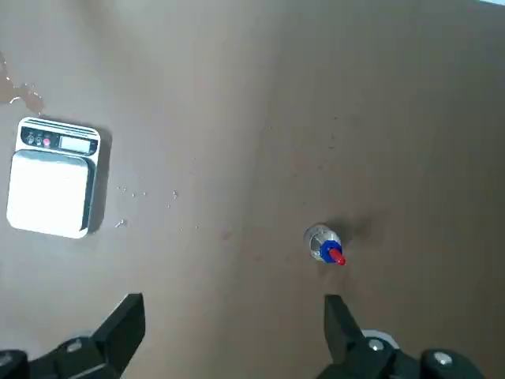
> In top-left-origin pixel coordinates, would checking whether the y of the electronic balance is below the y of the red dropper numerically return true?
Yes
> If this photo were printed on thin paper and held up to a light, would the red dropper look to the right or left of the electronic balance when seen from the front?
Right
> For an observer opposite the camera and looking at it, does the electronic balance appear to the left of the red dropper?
No
